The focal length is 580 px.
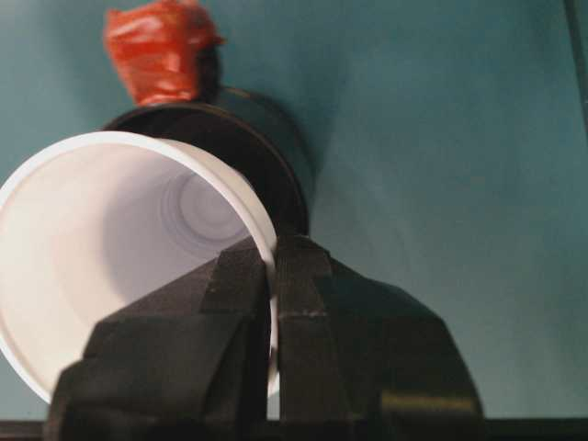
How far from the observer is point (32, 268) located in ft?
0.444

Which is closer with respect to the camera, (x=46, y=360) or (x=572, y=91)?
(x=46, y=360)

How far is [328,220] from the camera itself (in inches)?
9.22

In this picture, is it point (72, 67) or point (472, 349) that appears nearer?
point (72, 67)

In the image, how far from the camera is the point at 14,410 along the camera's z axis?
0.904 feet

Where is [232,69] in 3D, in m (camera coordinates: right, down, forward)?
(-0.027, -0.067, 0.215)

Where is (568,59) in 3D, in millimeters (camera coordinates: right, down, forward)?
(96, -69, 208)

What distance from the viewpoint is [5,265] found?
5.10 inches

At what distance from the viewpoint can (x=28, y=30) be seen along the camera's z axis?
0.214m

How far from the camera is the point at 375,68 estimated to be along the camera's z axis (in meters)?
0.213

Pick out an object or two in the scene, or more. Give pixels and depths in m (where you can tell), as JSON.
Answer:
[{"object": "paper cup", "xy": [110, 248], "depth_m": 0.157}, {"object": "red handle cup holder", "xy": [262, 151]}]

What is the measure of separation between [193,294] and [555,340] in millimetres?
209

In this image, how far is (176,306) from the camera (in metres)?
0.079

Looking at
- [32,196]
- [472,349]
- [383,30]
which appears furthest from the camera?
[472,349]

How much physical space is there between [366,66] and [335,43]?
1.4 cm

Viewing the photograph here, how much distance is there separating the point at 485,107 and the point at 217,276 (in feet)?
0.522

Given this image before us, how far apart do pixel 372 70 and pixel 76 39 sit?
112 millimetres

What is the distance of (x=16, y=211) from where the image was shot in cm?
12.6
